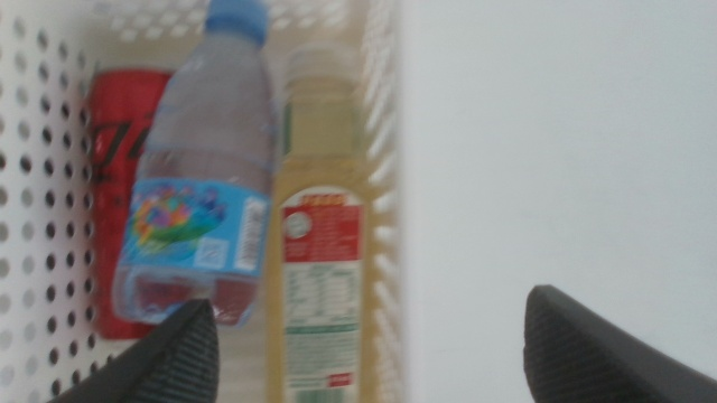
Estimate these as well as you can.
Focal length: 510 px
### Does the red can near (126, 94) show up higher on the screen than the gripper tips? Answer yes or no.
yes

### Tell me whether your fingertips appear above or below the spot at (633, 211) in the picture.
below

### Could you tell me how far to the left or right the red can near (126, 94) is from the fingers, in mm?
126 mm left

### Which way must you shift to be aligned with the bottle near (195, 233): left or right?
left

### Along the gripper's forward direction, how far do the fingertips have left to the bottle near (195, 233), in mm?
103 mm

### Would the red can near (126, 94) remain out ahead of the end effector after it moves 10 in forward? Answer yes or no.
no

